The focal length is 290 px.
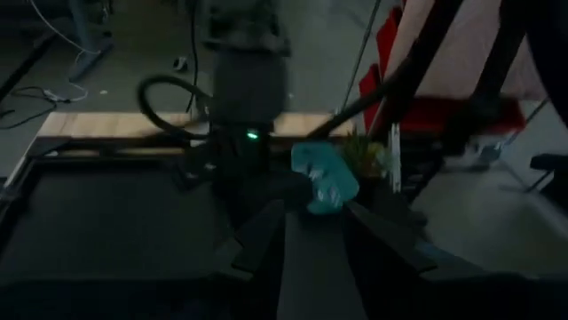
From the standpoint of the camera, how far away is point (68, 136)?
1.950 ft

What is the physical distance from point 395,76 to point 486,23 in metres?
1.02

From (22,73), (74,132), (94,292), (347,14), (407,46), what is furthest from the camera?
(347,14)

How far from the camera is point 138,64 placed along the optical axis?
2.45 m

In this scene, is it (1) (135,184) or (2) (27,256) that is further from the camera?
(1) (135,184)

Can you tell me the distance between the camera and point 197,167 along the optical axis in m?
0.28

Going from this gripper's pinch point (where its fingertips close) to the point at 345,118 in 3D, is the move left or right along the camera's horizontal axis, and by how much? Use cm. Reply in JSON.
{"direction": "right", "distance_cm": 11.7}

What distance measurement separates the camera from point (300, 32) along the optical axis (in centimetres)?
344.1

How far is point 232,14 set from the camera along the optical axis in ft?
0.89

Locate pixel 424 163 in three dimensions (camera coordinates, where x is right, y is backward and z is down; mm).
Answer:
(371, -765, 1)

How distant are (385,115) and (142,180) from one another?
52.9cm

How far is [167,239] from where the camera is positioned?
48.8 cm

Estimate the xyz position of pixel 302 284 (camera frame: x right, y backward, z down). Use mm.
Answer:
(27, -467, 199)

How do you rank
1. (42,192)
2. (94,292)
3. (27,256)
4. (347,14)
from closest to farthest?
(94,292) → (27,256) → (42,192) → (347,14)

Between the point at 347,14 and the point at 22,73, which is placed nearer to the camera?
the point at 22,73

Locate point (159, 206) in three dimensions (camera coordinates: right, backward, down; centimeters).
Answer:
(-23.5, -53.1, 8.2)

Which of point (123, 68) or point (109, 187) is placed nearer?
point (109, 187)

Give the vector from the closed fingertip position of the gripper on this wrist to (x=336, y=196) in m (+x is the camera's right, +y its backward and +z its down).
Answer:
(0.090, -0.458, 0.047)

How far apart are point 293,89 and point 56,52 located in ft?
6.58

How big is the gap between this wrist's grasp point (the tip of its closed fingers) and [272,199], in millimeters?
148

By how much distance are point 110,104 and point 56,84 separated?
48.5 centimetres

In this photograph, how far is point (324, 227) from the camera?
55.5cm

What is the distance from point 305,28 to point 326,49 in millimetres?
552

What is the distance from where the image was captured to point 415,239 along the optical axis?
0.241ft

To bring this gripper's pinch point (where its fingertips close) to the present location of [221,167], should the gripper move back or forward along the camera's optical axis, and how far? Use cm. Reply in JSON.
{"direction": "forward", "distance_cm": 18.7}

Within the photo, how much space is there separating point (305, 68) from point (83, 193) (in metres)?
2.51

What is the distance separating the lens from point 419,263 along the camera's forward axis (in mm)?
61
